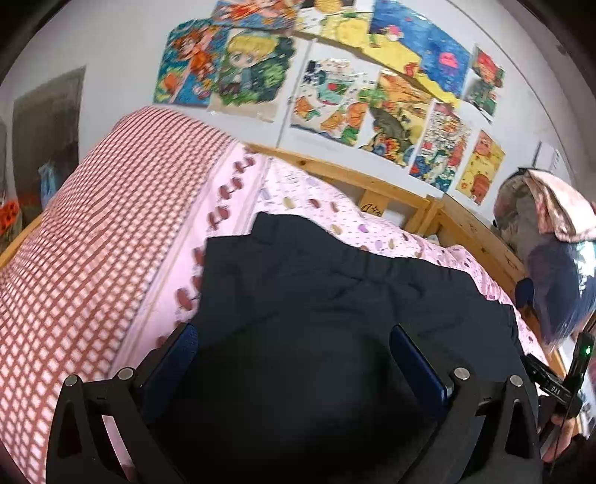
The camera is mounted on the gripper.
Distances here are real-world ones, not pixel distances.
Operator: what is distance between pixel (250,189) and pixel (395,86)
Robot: 79.8cm
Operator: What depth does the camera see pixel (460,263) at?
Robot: 44.5cm
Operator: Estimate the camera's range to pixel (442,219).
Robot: 84.1cm
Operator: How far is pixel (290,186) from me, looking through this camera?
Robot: 33.6cm
